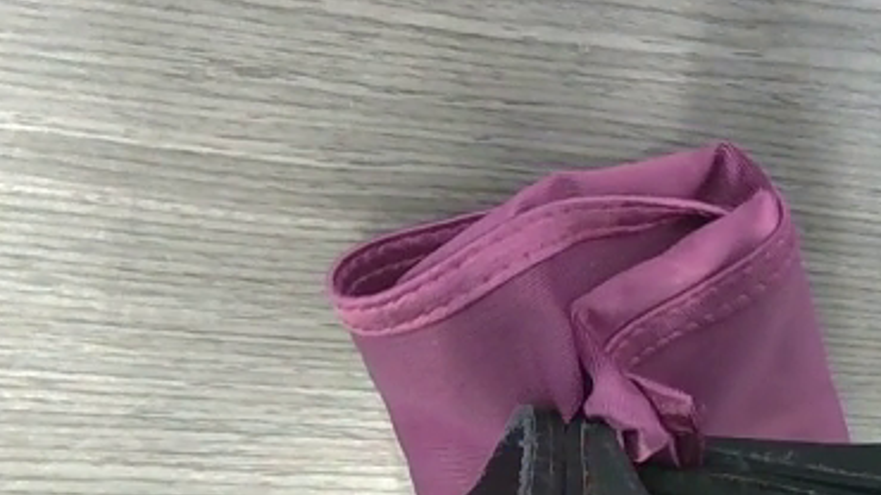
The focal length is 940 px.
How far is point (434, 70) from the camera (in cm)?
16.0
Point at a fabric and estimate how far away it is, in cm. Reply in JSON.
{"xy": [632, 296], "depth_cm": 15.3}
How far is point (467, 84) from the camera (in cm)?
16.2
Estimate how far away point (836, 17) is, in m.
0.172
